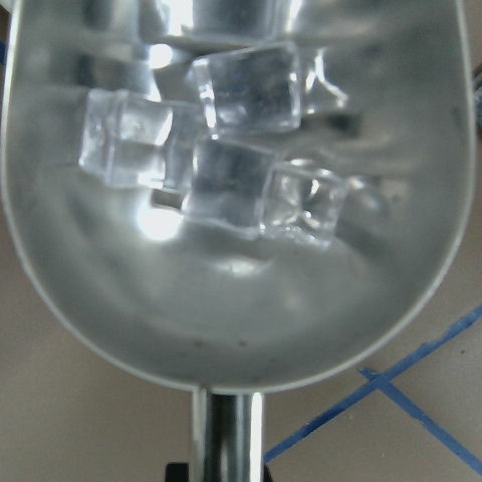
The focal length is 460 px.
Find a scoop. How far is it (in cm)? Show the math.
Location: (236, 310)
Opposite edges: (14, 241), (460, 241)
Size in the image = 460 - 14 = 446 px
Real size ~ 13.0 cm
Depth = focal length * real size / size in the image = 460 * 13.0 / 446 = 13.4 cm
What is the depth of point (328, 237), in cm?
13.3
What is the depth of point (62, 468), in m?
0.379
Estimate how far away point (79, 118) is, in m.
0.143
